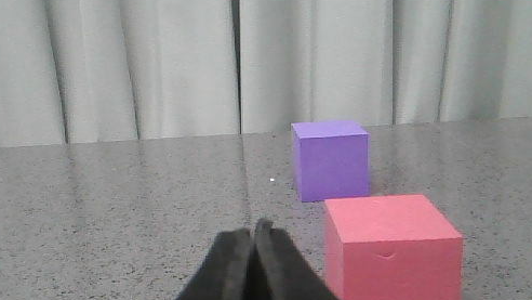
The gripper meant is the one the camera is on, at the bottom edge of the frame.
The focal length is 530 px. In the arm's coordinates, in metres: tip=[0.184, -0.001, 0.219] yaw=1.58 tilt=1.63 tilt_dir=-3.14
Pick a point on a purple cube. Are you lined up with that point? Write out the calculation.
Purple cube: at (330, 150)
Where the gripper would land if it went straight down: below the picture
Error right in the picture ≈ 0.072 m
Error up in the picture ≈ 0.341 m
Picture right, in the arm's axes = (cos(yaw), sin(yaw)) = (cos(1.58), sin(1.58)) = (-0.009, 1.000)
Picture up, in the arm's axes = (-sin(yaw), cos(yaw)) = (-1.000, -0.009)
Move = error right · picture right + error up · picture up = 0.072 · (-0.009, 1.000) + 0.341 · (-1.000, -0.009) = (-0.342, 0.069) m
Target = tip + move = (0.184, -0.001) + (-0.342, 0.069) = (-0.158, 0.068) m
Distance to move = √((-0.342)² + 0.069²) = 0.349 m
Lined up (within 0.02 m)? 0.349 ≥ 0.02, so no
